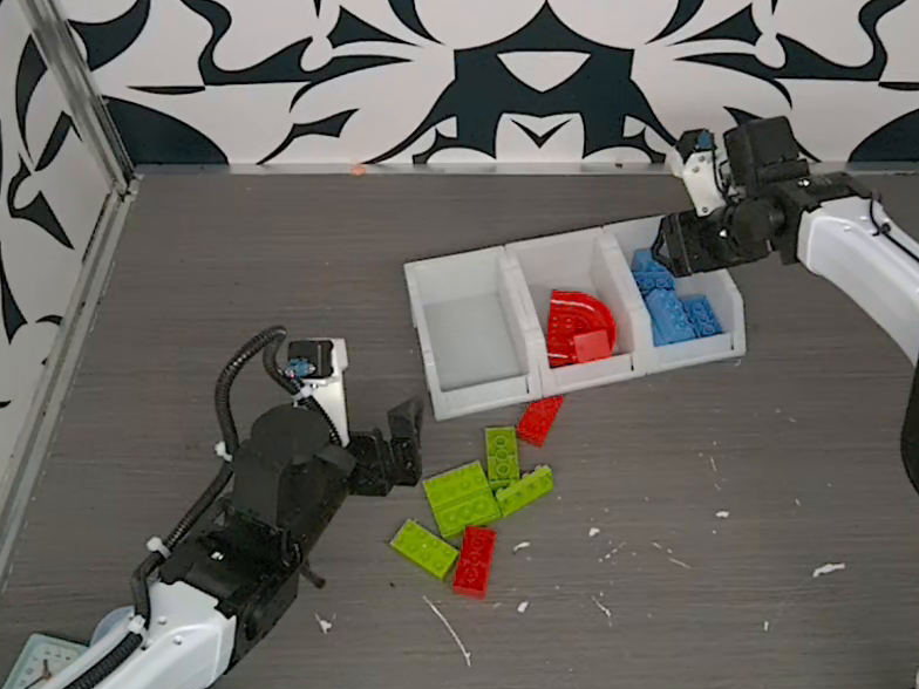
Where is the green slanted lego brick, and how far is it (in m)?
(535, 488), 0.929 m
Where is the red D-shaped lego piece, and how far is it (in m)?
(578, 327), 1.038 m
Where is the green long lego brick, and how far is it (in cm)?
(502, 442), 94.8 cm
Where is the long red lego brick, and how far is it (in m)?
(536, 424), 0.978 m
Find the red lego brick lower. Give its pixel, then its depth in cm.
(476, 550), 88.2 cm
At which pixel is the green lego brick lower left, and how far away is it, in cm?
(421, 545), 88.3 cm
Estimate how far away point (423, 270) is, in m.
1.034
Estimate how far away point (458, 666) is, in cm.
83.4
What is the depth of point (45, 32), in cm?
108.2
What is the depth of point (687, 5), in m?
1.091
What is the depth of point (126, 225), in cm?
122.0
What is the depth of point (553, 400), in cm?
98.3
